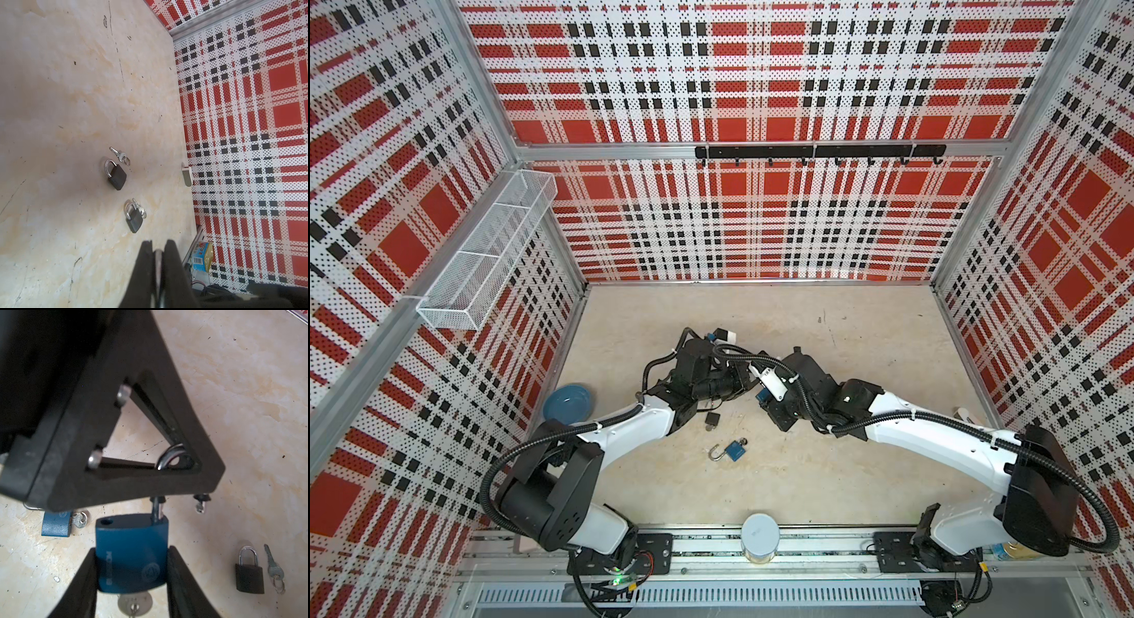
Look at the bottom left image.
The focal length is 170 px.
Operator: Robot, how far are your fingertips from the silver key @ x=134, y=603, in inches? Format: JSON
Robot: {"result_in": 0.7}
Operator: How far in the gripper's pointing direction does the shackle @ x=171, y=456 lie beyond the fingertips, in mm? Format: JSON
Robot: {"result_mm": 13}
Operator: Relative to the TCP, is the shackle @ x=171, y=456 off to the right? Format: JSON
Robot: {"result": true}
